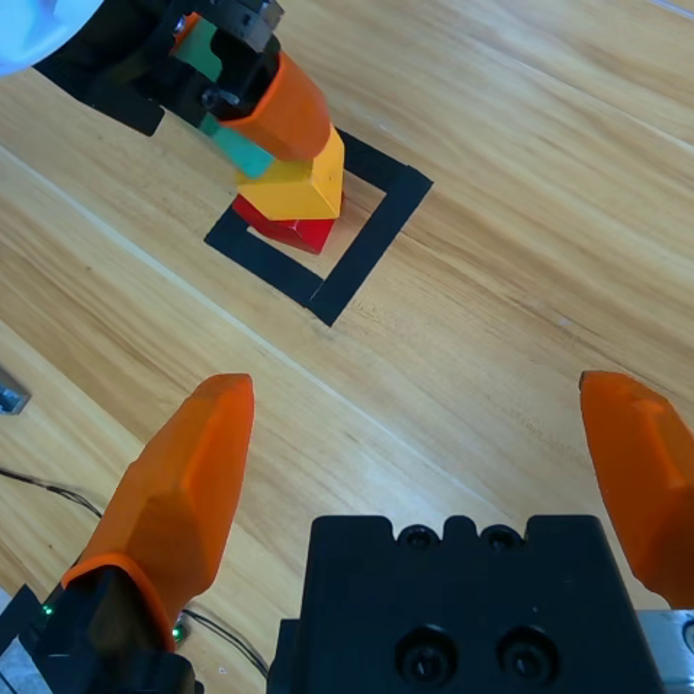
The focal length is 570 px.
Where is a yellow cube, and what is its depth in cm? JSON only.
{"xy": [294, 189], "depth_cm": 26.0}
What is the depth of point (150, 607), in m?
0.090
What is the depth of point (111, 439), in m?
0.338
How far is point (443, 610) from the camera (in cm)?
6.9
